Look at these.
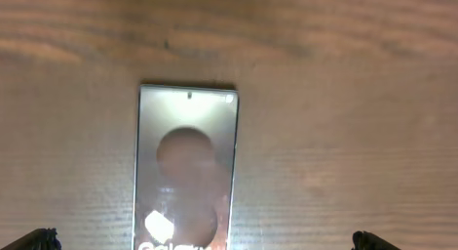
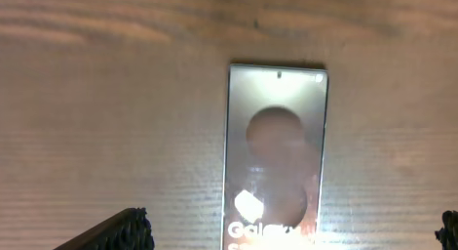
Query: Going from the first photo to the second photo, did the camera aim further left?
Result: yes
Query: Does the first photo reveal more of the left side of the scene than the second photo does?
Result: no
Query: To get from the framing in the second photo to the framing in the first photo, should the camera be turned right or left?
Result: right
